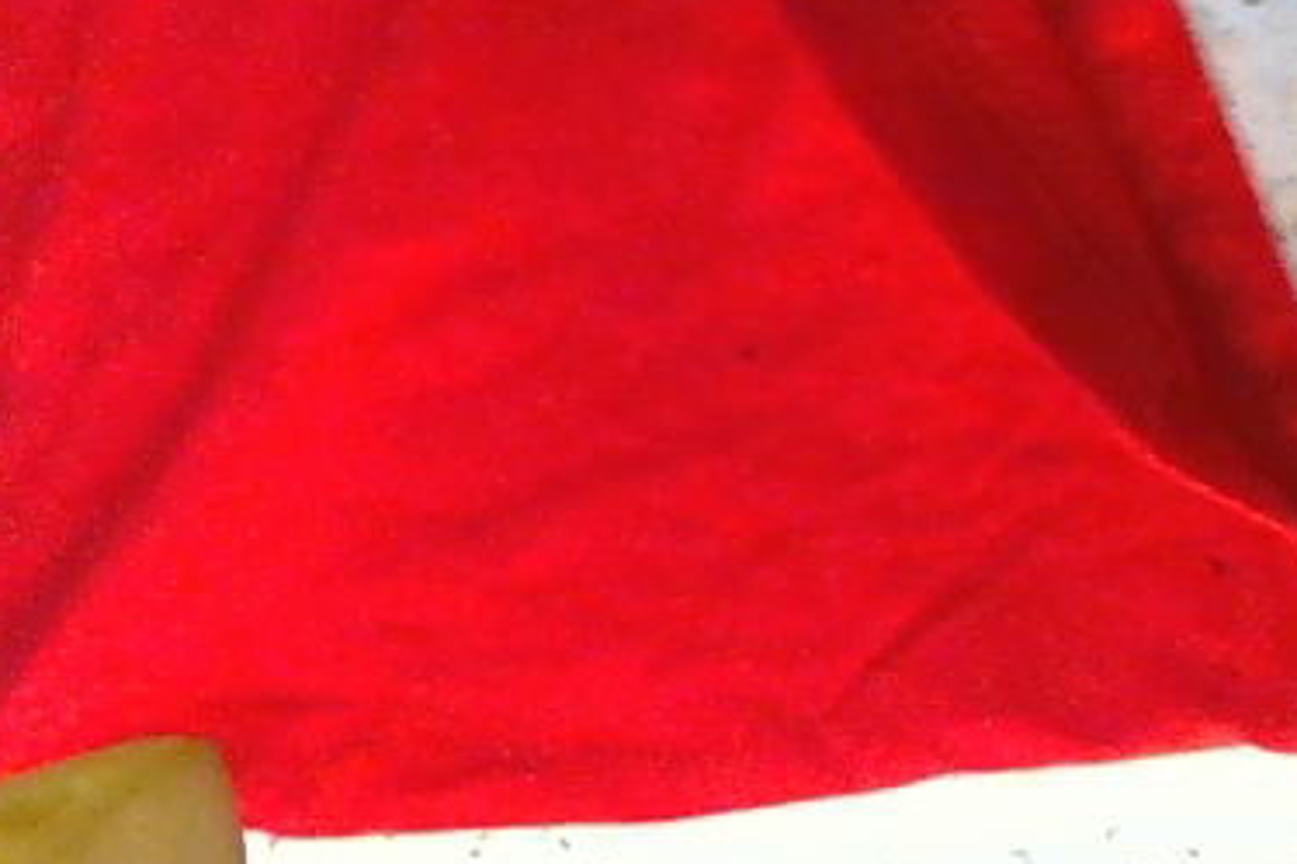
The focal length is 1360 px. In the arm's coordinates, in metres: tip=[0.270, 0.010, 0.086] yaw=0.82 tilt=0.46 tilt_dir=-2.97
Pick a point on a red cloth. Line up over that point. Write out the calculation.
Red cloth: at (466, 209)
Spot straight below the gripper: (1043, 483)
Error right in the picture ~ -0.077 m
Error up in the picture ~ 0.030 m
Picture right, in the arm's axes = (cos(yaw), sin(yaw)) = (cos(0.82), sin(0.82)) = (0.682, 0.731)
Picture up, in the arm's axes = (-sin(yaw), cos(yaw)) = (-0.731, 0.682)
Move = error right * picture right + error up * picture up = -0.077 * (0.682, 0.731) + 0.030 * (-0.731, 0.682) = (-0.074, -0.036) m
Goal = tip + move = (0.270, 0.010) + (-0.074, -0.036) = (0.196, -0.026) m
Distance to move = sqrt((-0.074)**2 + (-0.036)**2) = 0.082 m
Lined up before the move (within 0.02 m)? 0.082 >= 0.02, so no
